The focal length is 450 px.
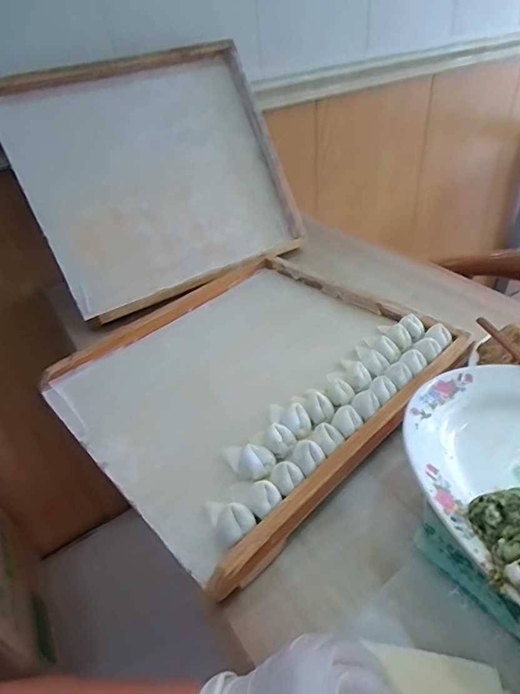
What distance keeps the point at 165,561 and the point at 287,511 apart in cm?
86.2

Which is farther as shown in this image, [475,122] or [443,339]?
[475,122]

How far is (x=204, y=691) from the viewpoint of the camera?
0.327m

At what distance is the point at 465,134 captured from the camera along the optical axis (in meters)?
1.402

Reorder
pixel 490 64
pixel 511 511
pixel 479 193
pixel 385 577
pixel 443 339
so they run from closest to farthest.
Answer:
pixel 511 511, pixel 385 577, pixel 443 339, pixel 490 64, pixel 479 193

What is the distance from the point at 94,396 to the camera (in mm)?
610

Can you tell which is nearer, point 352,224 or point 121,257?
point 121,257

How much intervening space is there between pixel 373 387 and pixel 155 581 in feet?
2.954

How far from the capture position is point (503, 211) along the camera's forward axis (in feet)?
5.638

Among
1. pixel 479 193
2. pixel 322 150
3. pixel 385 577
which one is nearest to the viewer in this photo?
pixel 385 577

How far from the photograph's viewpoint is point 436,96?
4.160 ft

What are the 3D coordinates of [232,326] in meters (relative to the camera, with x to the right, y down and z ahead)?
(-0.044, -0.033, 0.701)

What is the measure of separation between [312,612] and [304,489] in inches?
4.02

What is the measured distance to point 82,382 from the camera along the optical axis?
631 millimetres

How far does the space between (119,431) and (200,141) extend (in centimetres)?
58.1

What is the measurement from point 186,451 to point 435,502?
0.294 meters

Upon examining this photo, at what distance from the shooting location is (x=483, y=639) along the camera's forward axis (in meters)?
0.352

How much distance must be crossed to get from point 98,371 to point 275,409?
274 millimetres

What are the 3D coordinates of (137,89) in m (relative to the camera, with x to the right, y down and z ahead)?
(-0.218, -0.459, 0.794)

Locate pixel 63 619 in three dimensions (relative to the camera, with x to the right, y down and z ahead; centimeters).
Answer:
(-48.7, 67.6, 110.5)

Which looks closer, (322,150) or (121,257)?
(121,257)

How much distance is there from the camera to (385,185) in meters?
1.350

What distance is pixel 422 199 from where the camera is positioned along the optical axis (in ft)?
4.820
